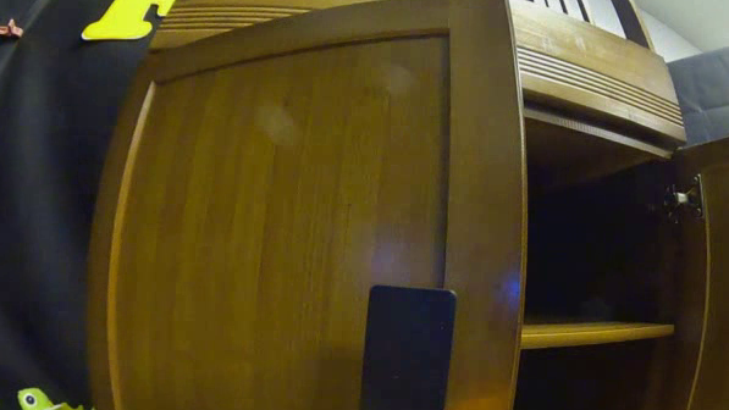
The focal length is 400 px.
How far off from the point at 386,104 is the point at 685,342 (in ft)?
1.351

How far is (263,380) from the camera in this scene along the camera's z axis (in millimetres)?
176

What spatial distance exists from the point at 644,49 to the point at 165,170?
0.544m

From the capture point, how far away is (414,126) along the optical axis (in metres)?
0.185

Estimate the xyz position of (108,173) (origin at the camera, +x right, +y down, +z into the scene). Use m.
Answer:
(-0.183, -0.030, 0.235)

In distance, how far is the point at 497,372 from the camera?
14.4cm

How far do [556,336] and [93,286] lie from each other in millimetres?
372

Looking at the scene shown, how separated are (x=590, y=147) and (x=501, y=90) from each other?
0.274 metres

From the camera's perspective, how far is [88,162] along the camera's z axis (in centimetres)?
62.5

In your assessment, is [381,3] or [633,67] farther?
[633,67]

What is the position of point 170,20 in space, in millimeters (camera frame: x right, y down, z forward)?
(-176, -194, 286)

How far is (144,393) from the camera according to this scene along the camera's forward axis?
0.650ft

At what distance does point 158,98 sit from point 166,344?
0.192 metres

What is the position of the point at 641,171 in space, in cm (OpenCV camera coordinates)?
(34.9, -5.8, 40.5)

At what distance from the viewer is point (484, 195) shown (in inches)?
6.54

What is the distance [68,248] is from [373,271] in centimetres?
70.8

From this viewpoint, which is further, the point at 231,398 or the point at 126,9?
the point at 126,9

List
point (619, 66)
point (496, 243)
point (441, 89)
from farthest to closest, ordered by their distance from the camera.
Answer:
point (619, 66), point (441, 89), point (496, 243)

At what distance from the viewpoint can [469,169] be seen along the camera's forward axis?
171 millimetres

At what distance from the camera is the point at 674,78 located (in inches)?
38.86

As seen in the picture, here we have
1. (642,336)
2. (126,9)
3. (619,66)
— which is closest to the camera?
(642,336)

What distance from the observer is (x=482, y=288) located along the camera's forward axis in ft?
0.511

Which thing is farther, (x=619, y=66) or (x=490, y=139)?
(x=619, y=66)
